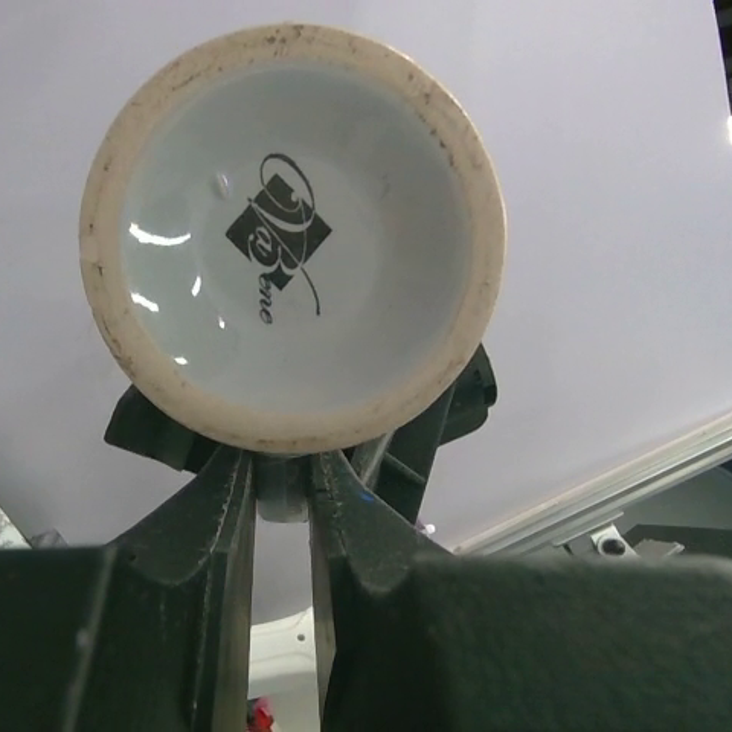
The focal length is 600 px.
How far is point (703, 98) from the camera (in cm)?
65.3
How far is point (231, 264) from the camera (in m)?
0.10
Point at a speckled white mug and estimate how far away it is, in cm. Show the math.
Pixel: (292, 217)
Endpoints: (81, 238), (504, 238)
Apparent size = 504 - 81 = 423 px
Actual size ≈ 6.6 cm
Depth = focal length · actual size / apparent size = 600 · 6.6 / 423 = 9.4 cm
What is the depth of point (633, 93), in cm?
64.6
